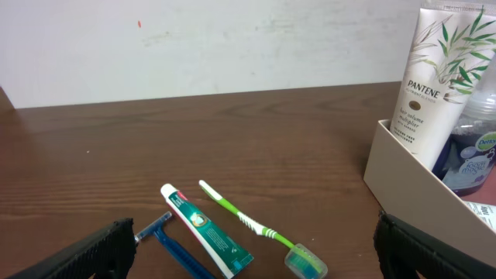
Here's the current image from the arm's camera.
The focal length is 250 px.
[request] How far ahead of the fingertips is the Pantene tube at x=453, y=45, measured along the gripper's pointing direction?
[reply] 14 centimetres.
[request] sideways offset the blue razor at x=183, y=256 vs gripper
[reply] Left 7 centimetres.
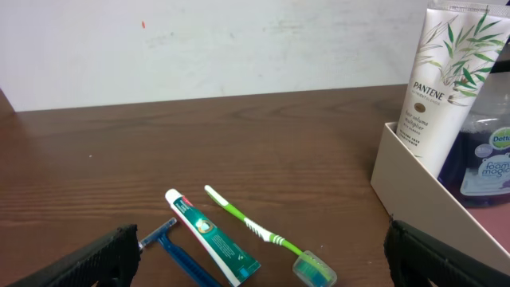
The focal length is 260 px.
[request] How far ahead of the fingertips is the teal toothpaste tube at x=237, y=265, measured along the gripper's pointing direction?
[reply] 10 centimetres.
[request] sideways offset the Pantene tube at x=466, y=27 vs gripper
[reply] Right 16 centimetres.
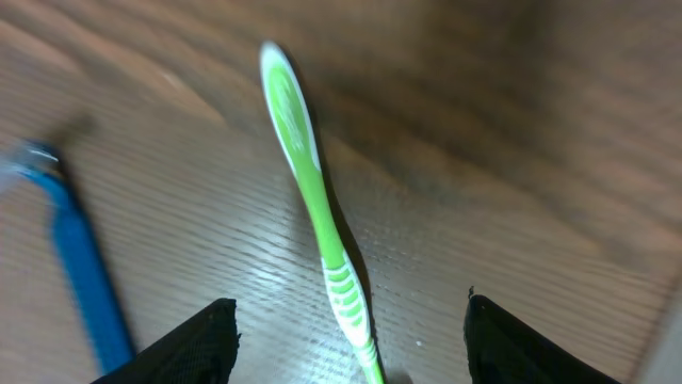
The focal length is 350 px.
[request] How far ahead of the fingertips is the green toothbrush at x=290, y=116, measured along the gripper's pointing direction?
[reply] 7 centimetres.
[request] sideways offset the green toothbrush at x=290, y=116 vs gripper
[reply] Left 2 centimetres.
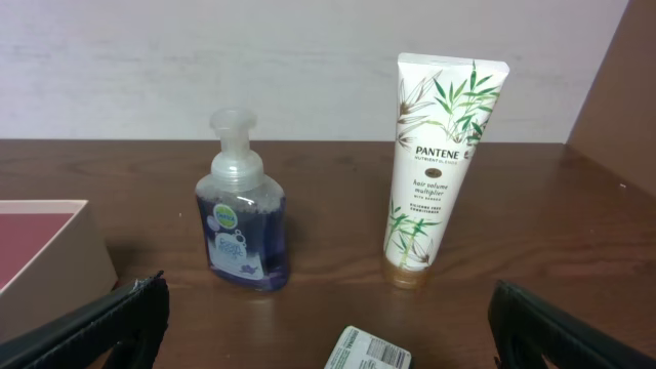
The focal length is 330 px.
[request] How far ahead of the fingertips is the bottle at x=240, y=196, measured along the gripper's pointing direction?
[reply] 16 centimetres.
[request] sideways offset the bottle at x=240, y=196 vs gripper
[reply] Left 7 centimetres.
